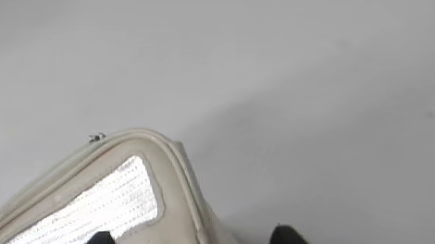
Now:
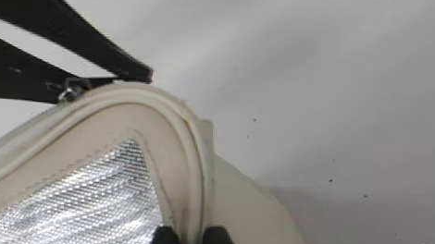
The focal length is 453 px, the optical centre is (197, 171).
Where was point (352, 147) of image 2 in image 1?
[284, 194]
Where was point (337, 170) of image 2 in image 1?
[274, 210]
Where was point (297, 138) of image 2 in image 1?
[247, 187]
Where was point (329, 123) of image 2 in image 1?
[269, 178]
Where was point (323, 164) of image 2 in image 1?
[264, 206]
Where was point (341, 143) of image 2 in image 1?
[276, 192]
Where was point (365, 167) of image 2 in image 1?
[292, 208]
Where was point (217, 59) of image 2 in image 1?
[191, 132]
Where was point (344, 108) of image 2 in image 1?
[279, 169]
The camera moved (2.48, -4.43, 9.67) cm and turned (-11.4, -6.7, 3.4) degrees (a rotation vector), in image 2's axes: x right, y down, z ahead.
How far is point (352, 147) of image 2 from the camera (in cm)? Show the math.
In image 1: (284, 194)
Lens distortion: small
Without the rotation = (284, 194) rotated by (11.4, 6.7, -3.4) degrees = (340, 96)
Parallax in y = 96 - 147 = -51 px
Pixels from centre = 96 - 171 = -75 px
Depth = (focal length * move down - pixels from centre * move ahead) / parallax = (453 * (-4.43) - (-75) * 9.67) / (-51) = (-2006.79 - (-725.25)) / (-51) = -1281.54 / (-51) = 25.1 cm
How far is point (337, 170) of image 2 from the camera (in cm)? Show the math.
In image 1: (274, 210)
Lens distortion: small
Without the rotation = (274, 210) rotated by (11.4, 6.7, -3.4) degrees = (330, 113)
Parallax in y = 113 - 170 = -57 px
Pixels from centre = 113 - 171 = -58 px
Depth = (focal length * move down - pixels from centre * move ahead) / parallax = (453 * (-4.43) - (-58) * 9.67) / (-57) = (-2006.79 - (-560.86)) / (-57) = -1445.93 / (-57) = 25.4 cm
